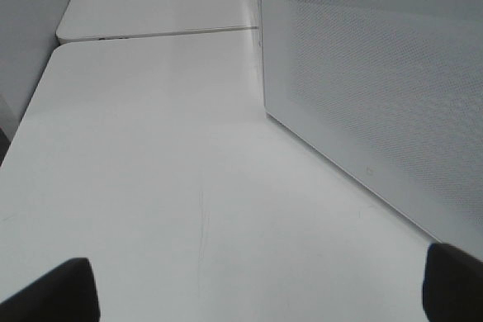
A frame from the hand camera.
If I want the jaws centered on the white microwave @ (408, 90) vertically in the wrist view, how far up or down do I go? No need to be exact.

21 mm up.

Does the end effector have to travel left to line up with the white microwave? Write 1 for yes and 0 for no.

0

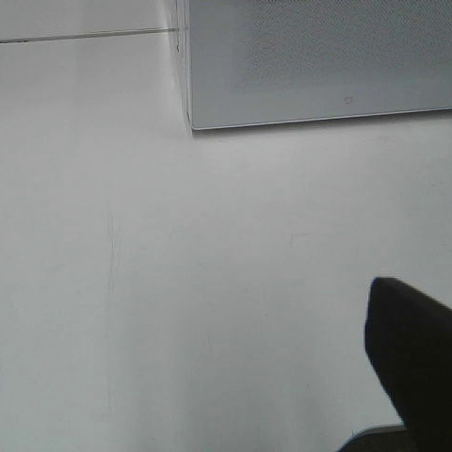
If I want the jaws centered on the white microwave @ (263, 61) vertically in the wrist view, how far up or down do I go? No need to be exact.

40 mm up.

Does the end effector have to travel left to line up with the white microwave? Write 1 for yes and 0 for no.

0

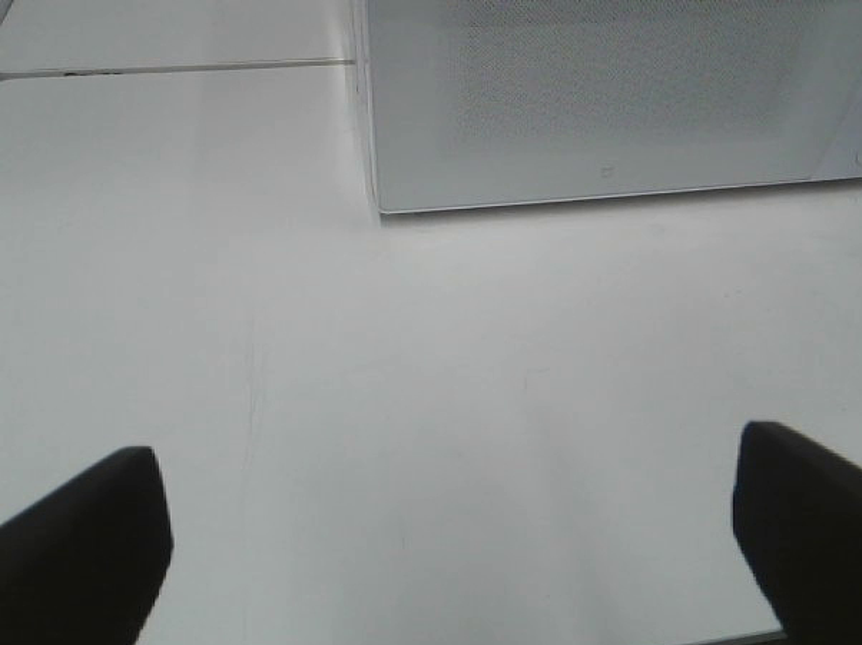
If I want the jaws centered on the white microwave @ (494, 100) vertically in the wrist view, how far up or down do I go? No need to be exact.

37 mm up.

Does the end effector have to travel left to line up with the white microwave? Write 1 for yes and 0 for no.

0

